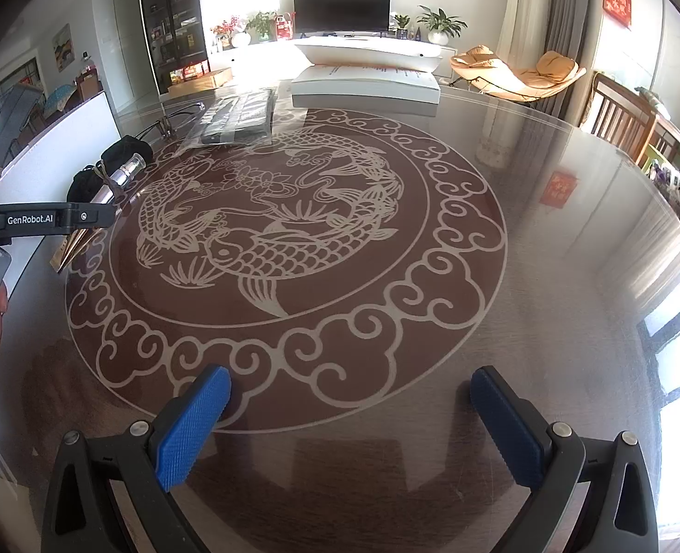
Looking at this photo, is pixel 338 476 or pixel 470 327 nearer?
pixel 338 476

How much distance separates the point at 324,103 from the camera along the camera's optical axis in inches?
12.58

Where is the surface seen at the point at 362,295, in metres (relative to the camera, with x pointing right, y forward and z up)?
(0.011, 0.143, -0.009)

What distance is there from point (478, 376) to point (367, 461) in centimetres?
5.7

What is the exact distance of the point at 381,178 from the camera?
0.205 metres

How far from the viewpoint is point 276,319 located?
136 mm

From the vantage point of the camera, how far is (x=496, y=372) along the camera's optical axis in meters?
0.096

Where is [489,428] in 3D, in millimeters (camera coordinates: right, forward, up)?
(56, 85, -56)

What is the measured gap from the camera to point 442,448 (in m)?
0.096

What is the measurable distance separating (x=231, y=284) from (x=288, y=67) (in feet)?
9.317

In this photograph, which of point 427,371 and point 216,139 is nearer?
point 427,371

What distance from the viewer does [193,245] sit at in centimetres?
16.9

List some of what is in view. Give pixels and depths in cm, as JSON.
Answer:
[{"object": "bare table", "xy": [552, 291], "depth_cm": 14.1}]

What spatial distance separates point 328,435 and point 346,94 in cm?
40.2

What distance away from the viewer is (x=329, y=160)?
0.223m

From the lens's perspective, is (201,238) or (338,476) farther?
(201,238)

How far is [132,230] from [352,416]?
21.2cm

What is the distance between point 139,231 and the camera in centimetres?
18.2
